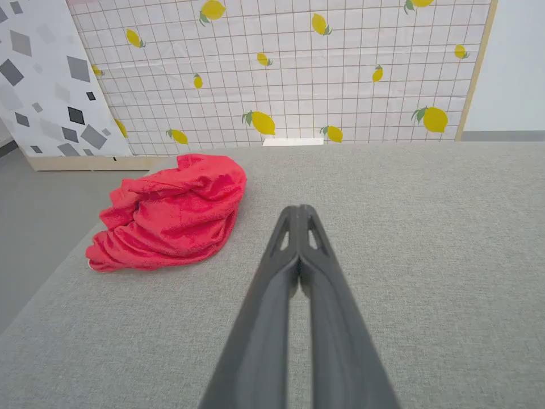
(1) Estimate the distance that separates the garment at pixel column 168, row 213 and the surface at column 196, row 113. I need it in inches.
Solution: 32.6 inches
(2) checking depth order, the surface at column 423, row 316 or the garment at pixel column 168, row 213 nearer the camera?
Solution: The surface at column 423, row 316
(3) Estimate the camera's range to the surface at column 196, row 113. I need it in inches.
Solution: 40.4 inches
